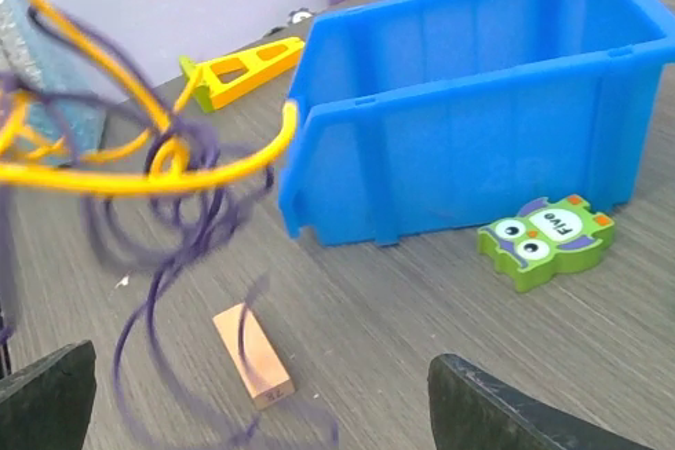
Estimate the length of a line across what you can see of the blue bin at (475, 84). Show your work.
True size ≈ 20.0 cm
Edges: (298, 131), (660, 74)
Apparent size = sqrt((660 - 298)^2 + (131 - 74)^2) = 366 px
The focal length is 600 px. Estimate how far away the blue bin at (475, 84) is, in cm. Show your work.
Depth = focal length * true size / apparent size = 600 * 20.0 / 366 = 32.8 cm
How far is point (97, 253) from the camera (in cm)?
50.3
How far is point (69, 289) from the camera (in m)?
0.477
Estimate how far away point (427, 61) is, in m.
0.457
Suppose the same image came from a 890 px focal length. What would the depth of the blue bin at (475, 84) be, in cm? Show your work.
Depth = focal length * true size / apparent size = 890 * 20.0 / 366 = 48.6 cm
